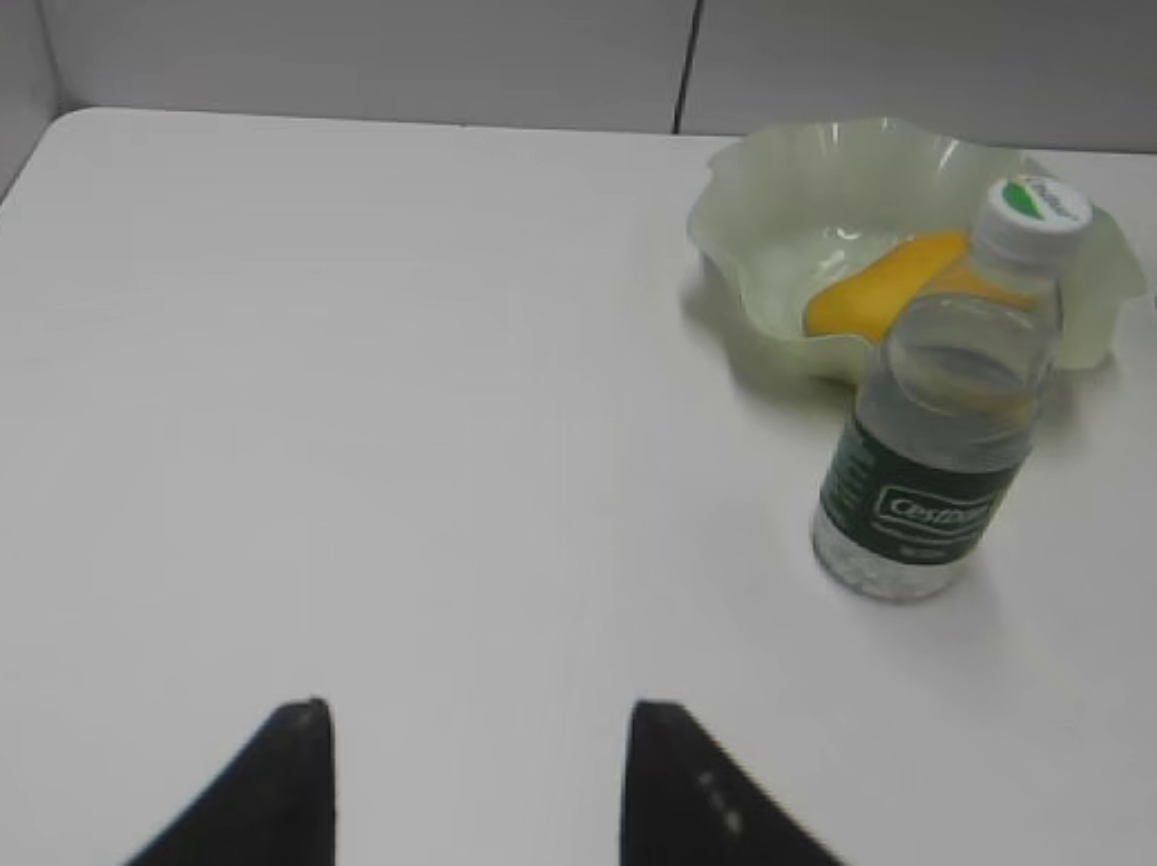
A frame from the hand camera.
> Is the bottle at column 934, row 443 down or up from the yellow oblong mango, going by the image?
down
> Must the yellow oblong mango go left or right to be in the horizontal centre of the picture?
left
